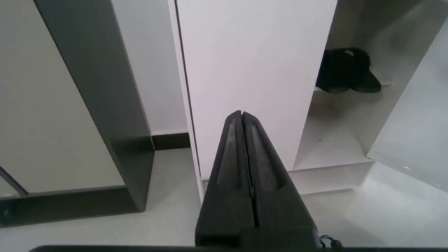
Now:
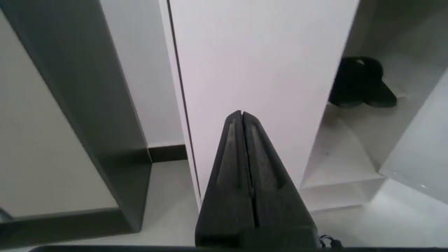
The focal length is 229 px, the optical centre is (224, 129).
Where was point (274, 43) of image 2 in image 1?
[267, 30]
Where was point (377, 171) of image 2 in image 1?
[365, 155]
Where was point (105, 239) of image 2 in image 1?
[112, 217]
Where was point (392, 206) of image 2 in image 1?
[380, 190]
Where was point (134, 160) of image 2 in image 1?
[139, 145]
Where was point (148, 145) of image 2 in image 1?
[151, 133]
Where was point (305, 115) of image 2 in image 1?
[296, 98]
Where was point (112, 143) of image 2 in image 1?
[120, 126]
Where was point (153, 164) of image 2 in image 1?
[156, 151]
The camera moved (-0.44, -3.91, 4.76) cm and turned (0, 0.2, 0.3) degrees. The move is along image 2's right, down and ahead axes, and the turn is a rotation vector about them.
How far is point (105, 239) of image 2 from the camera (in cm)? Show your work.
Match in image 1: (112, 217)
Lens distortion: small
Corrected for the turn = (112, 217) rotated by (0, -0.2, -0.3) degrees = (111, 218)
Disparity in y = 218 − 239 = -21 px
Pixels from centre = 218 − 129 = 89 px
Depth = (focal length × move down − pixels from centre × move ahead) / disparity = (229 × (-3.91) − 89 × 4.76) / (-21) = (-895.39 − 423.64) / (-21) = -1319.03 / (-21) = 62.8 cm
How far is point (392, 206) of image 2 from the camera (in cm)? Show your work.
Match in image 1: (380, 190)
Lens distortion: small
Corrected for the turn = (380, 190) rotated by (0, -0.2, -0.3) degrees = (379, 189)
Disparity in y = 189 − 206 = -17 px
Pixels from centre = 189 − 129 = 60 px
Depth = (focal length × move down − pixels from centre × move ahead) / disparity = (229 × (-3.91) − 60 × 4.76) / (-17) = (-895.39 − 285.6) / (-17) = -1180.99 / (-17) = 69.5 cm
